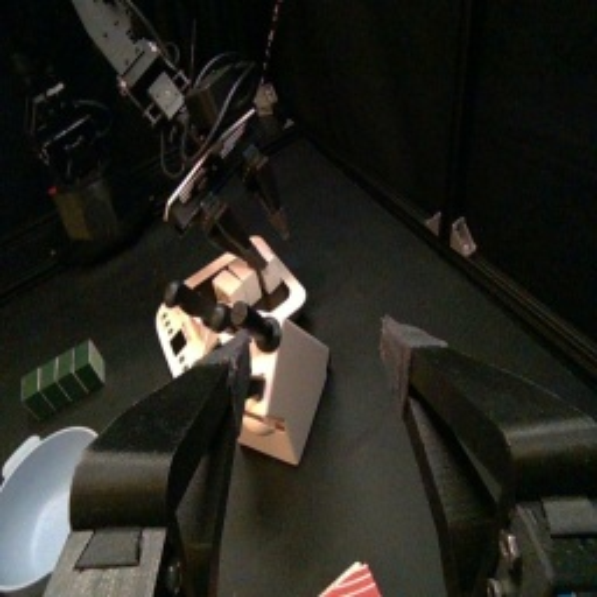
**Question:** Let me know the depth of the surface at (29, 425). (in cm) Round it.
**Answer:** approx. 49 centimetres

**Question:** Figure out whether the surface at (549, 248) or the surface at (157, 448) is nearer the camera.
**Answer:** the surface at (157, 448)

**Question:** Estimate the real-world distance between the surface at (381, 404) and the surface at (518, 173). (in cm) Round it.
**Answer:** approx. 24 centimetres

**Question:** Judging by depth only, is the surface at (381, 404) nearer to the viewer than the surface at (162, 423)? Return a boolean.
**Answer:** false

